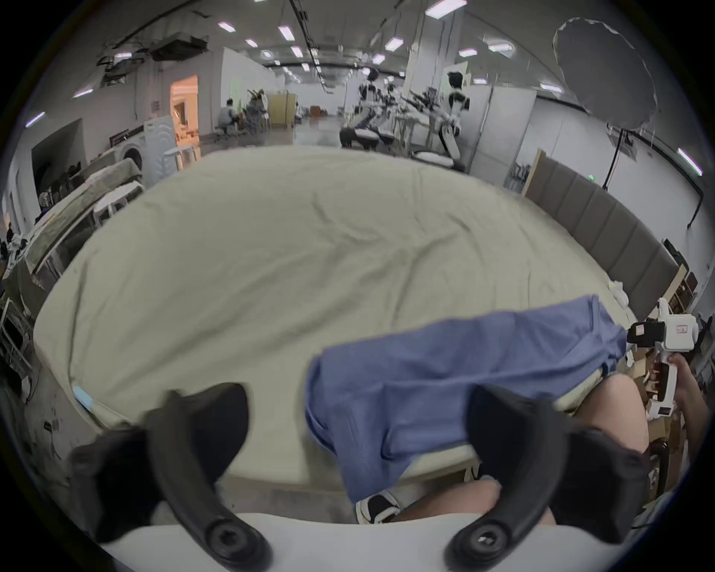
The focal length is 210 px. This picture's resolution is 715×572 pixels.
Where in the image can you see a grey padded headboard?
(604,227)

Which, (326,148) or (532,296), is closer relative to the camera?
(532,296)

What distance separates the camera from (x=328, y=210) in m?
0.36

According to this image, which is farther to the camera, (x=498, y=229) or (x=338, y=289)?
(x=498, y=229)

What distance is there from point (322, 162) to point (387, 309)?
0.63 metres

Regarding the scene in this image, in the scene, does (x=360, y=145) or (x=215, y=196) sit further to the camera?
(x=360, y=145)

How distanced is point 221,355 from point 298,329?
0.255ft

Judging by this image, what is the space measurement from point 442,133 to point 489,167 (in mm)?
1007

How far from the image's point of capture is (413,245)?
318mm

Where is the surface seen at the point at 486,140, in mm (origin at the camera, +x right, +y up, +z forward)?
(2042, 2325, 2425)

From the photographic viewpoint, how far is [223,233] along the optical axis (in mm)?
285

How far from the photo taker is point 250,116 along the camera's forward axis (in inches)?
165.12

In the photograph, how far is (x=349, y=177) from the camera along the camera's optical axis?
529 mm

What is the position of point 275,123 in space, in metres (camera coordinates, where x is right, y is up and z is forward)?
(-3.017, 5.971, 5.797)

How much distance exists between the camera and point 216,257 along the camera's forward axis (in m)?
0.24

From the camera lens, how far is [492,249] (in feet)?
1.20

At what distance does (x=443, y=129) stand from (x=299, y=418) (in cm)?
305.5

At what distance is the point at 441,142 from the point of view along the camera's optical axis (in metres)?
2.27

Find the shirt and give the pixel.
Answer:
(444, 387)
